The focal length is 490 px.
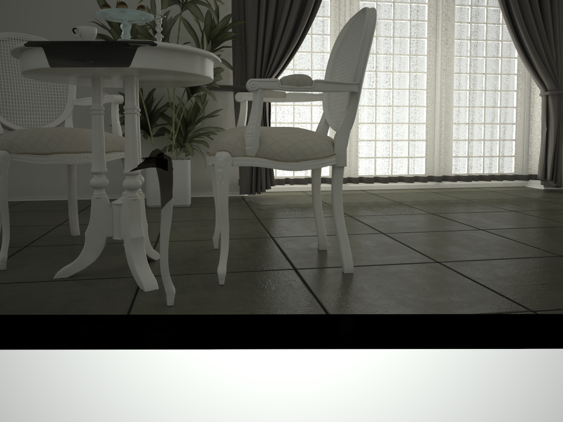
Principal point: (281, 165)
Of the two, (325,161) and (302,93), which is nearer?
(325,161)

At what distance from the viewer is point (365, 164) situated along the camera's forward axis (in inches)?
175

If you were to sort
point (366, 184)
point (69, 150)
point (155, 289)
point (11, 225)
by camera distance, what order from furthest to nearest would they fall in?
point (366, 184), point (11, 225), point (69, 150), point (155, 289)

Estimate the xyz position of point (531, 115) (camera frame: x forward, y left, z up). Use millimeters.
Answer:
(4666, -2402, 481)

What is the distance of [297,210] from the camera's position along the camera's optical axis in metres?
3.46

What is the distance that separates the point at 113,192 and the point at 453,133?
10.3 ft

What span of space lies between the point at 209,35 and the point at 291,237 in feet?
6.18

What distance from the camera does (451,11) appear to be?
4.55m

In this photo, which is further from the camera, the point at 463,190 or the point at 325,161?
the point at 463,190

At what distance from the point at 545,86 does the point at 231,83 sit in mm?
2905

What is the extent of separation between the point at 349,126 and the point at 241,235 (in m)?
1.02

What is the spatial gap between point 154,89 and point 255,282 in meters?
2.47

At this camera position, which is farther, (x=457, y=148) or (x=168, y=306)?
(x=457, y=148)

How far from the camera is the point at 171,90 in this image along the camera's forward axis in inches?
165

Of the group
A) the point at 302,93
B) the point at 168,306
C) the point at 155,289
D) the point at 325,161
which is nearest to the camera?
the point at 168,306

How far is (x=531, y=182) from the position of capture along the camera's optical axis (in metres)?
5.03

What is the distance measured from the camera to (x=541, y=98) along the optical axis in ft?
15.4

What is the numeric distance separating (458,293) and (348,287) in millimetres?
365

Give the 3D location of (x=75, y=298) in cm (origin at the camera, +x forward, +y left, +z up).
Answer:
(159, 67, -44)

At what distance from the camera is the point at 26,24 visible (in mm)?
3966

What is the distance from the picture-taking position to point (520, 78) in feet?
15.2

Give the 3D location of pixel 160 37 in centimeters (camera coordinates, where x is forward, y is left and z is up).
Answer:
(202, 50, 53)

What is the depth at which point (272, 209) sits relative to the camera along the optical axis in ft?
11.5
